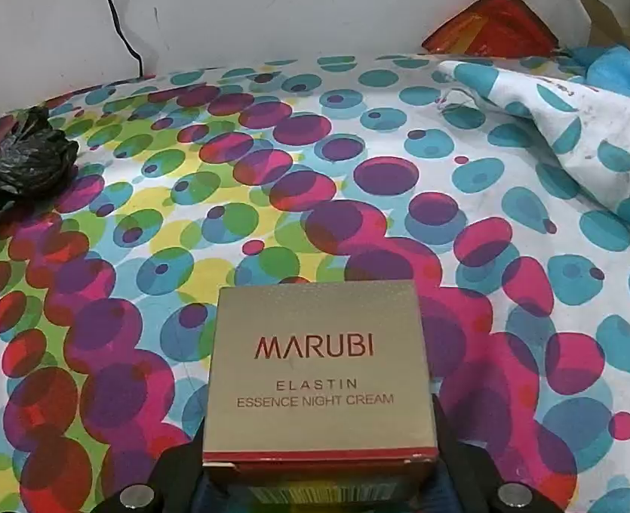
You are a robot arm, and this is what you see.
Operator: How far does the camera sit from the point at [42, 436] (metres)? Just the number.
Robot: 0.126
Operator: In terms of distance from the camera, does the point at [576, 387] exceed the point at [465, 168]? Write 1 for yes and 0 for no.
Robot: 0
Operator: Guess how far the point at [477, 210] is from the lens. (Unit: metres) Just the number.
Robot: 0.174
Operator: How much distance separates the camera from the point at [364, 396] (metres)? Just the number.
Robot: 0.089
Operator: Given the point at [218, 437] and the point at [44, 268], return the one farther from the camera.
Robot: point at [44, 268]
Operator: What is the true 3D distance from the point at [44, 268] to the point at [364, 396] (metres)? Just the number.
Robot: 0.161
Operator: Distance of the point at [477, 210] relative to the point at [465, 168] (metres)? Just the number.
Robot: 0.029
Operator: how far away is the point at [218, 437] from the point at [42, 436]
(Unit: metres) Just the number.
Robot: 0.085
